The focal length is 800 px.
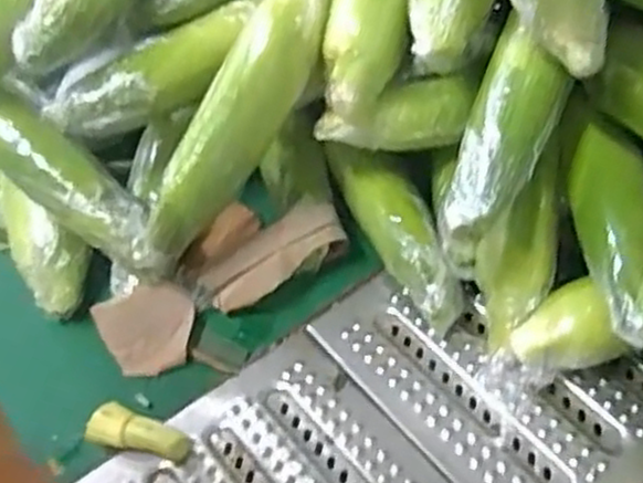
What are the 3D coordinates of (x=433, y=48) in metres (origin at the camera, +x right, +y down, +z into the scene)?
(0.071, -0.121, 0.511)

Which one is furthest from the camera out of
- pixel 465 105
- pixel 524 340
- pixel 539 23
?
pixel 465 105

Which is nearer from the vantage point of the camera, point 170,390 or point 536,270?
point 536,270

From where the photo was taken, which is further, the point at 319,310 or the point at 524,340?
the point at 319,310

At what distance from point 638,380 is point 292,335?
253 mm

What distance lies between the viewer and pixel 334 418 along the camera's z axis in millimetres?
551

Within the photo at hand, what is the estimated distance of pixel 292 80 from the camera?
0.558 m

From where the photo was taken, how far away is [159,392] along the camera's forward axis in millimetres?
594

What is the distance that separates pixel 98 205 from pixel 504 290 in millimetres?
299

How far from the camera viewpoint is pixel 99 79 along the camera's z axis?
0.610m

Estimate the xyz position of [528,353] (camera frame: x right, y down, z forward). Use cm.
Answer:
(13.9, 7.5, 52.3)

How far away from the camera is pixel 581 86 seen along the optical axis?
550mm

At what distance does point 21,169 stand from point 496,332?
0.364m

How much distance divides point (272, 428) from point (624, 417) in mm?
241

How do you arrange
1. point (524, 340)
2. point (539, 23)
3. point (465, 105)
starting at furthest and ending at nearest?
point (465, 105)
point (524, 340)
point (539, 23)

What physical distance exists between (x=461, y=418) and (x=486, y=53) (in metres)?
0.260

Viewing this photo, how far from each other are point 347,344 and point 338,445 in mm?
80

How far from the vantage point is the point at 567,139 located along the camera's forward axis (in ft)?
1.866

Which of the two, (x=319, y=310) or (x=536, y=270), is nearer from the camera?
(x=536, y=270)

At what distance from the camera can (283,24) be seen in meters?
0.561

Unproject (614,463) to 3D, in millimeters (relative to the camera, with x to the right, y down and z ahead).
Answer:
(190, 144, 497)

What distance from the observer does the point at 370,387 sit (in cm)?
56.1

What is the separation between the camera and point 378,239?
0.610 meters
